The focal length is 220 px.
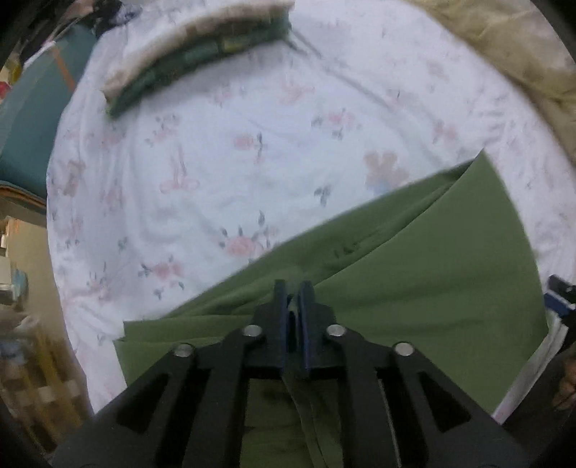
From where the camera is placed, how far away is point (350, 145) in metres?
0.211

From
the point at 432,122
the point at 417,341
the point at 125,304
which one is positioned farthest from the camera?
the point at 432,122

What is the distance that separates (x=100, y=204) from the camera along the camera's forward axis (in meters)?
0.204

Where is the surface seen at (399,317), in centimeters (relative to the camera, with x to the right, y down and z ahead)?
(8.3, 6.5, 14.3)

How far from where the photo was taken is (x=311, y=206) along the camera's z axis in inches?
7.79

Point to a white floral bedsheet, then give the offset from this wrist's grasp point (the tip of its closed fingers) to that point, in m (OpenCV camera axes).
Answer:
(223, 173), offset (-0.064, -0.092, 0.078)

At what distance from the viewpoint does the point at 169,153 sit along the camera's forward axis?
0.708ft

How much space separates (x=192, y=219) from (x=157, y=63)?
0.759 ft

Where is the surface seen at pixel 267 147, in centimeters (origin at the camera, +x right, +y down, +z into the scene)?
(-2.2, -8.5, 21.4)

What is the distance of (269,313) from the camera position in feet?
0.294

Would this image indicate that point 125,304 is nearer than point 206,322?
No

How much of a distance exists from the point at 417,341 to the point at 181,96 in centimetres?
37.7

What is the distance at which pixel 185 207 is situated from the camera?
20.1 cm

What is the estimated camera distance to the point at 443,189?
17.0 cm

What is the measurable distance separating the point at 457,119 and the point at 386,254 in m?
0.231

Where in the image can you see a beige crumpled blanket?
[522, 61]

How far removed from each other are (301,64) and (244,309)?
0.301 meters

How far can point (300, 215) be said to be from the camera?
0.643 feet

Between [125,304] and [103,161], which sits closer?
[125,304]
